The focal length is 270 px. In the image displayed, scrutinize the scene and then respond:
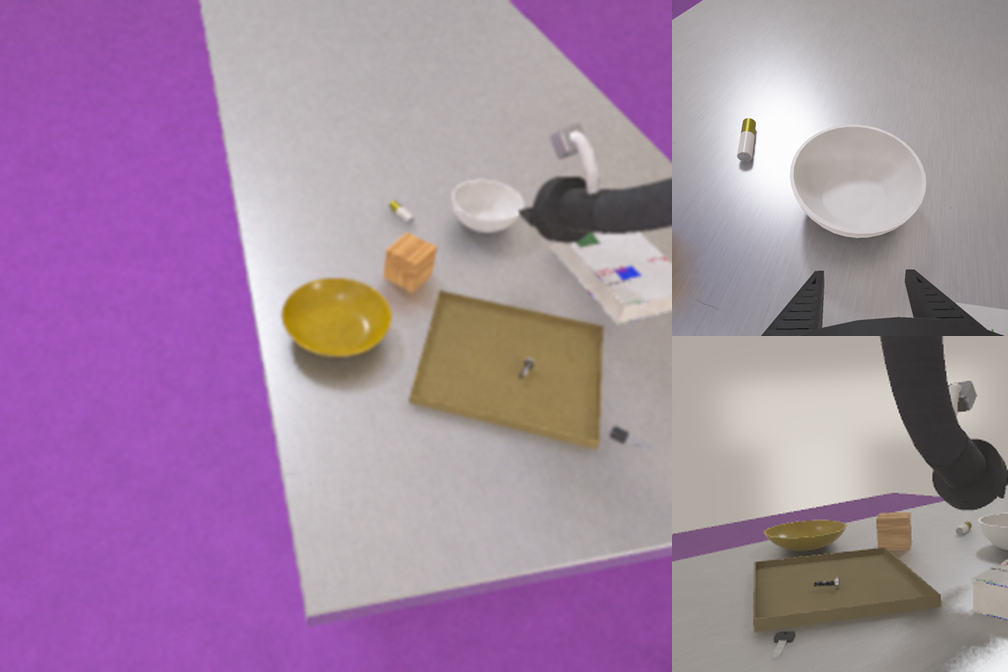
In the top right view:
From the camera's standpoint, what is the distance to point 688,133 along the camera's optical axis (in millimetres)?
289

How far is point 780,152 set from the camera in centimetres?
27.7

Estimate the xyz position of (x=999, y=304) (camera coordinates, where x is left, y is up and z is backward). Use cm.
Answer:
(-11.7, -10.0, -19.5)

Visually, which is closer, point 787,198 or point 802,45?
point 787,198

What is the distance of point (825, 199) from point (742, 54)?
0.280m

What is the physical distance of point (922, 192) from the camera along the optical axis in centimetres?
20.3

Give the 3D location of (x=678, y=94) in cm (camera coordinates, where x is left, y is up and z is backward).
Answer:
(19.9, 9.1, -32.9)

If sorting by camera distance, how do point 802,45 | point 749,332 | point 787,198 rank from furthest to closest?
point 802,45, point 787,198, point 749,332

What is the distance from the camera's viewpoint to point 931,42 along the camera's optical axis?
1.458 feet

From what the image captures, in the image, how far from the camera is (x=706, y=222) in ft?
0.738

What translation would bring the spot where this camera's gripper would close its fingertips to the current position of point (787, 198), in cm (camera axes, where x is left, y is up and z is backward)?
(5.8, 1.9, -12.8)

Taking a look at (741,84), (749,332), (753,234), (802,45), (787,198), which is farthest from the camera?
(802,45)

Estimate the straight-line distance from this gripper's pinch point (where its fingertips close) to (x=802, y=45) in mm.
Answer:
392

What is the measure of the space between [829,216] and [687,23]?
433 mm

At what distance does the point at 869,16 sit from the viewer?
49.7 centimetres

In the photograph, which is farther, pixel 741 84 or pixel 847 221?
pixel 741 84

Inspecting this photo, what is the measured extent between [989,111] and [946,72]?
0.306 feet

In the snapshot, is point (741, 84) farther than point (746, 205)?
Yes

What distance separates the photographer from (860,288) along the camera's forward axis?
0.648 ft

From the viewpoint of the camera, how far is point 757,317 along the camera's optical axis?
0.600 ft

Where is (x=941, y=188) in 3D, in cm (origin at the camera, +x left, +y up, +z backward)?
(-9.8, -2.0, -25.8)

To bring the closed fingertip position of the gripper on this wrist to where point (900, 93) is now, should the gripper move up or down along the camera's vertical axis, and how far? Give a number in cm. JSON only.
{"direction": "up", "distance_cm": 14.5}

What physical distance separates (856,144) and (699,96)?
0.695ft

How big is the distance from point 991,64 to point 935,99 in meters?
0.143

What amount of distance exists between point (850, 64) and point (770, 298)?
321 mm

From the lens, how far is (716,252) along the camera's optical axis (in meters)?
0.209
